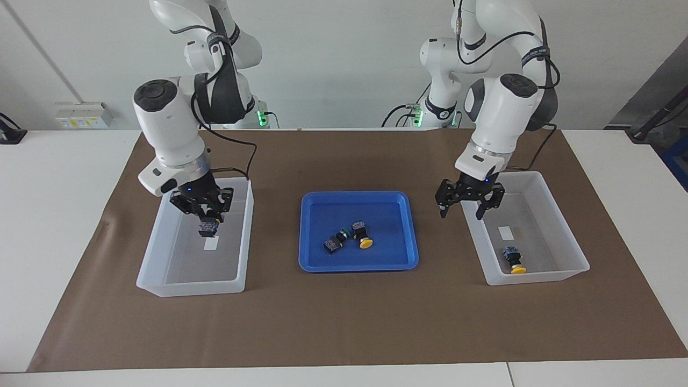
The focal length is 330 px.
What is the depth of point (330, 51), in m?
1.669
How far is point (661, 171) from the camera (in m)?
1.181
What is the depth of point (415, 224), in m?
1.008
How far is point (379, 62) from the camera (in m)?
1.720
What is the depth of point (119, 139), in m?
1.194
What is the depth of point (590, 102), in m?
2.012
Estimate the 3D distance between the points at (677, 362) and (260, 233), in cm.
112.2
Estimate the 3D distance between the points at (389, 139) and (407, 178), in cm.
19.1
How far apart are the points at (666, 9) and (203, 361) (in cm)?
237.2
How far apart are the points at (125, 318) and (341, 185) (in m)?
0.693
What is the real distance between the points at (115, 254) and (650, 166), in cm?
178.3
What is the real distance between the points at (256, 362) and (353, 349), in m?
0.233
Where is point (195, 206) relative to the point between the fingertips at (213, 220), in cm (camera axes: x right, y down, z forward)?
-1.2, -3.6, -6.9
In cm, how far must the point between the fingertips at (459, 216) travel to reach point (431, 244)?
18.4
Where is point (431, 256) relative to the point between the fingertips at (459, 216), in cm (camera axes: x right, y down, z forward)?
-3.5, 12.3, 13.4
